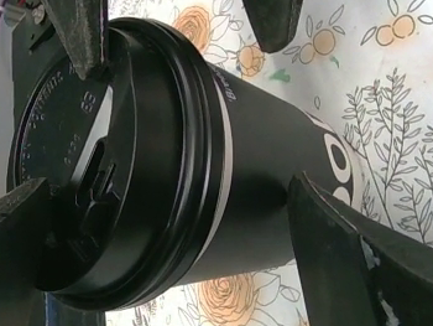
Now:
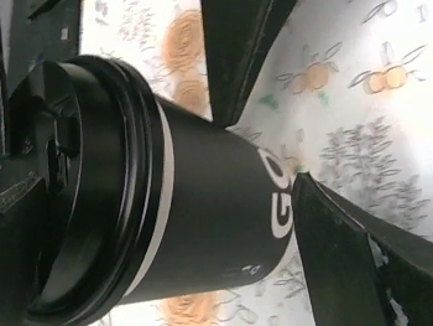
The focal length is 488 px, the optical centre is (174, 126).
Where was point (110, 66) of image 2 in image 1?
moved
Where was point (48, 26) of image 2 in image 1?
[50, 53]
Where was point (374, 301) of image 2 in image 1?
on the gripper
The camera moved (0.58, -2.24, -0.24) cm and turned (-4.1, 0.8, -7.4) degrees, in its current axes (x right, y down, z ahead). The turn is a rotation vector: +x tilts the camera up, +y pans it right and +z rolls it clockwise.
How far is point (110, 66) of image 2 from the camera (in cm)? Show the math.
Same point in image 1: it moved, so can't triangulate
Depth ≈ 15.4 cm
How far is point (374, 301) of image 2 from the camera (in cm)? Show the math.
Same point in image 1: it moves with the camera, so can't triangulate
Depth ≈ 9.0 cm
